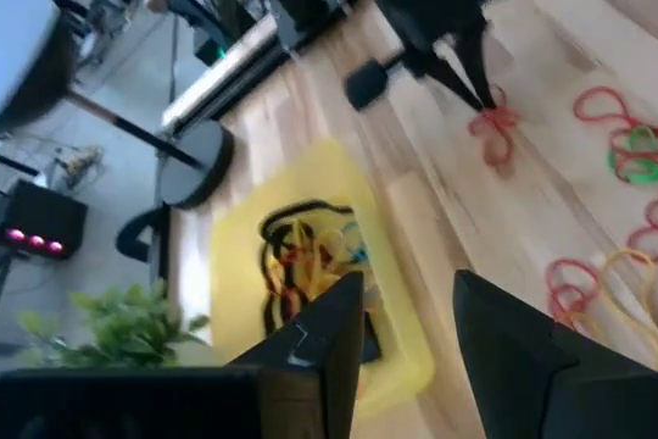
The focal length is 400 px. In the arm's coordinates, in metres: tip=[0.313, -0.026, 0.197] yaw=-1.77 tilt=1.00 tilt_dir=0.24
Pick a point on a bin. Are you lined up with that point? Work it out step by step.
Bin: at (307, 283)
Where the gripper would land if lowered straight down: (567, 381)
Offset right in the picture: about -0.214 m
Offset up in the picture: about 0.105 m
Picture right, in the arm's axes = (cos(yaw), sin(yaw)) = (cos(-1.77), sin(-1.77)) = (-0.198, -0.980)
Picture up, in the arm's axes = (-sin(yaw), cos(yaw)) = (0.980, -0.198)
Move = offset right * picture right + offset up * picture up = -0.214 * (-0.198, -0.980) + 0.105 * (0.980, -0.198) = (0.145, 0.189) m
Target = tip + move = (0.313, -0.026) + (0.145, 0.189) = (0.458, 0.163) m
Distance to move = sqrt(0.145^2 + 0.189^2) = 0.238 m
Lined up (within 0.02 m)? 0.238 >= 0.02, so no
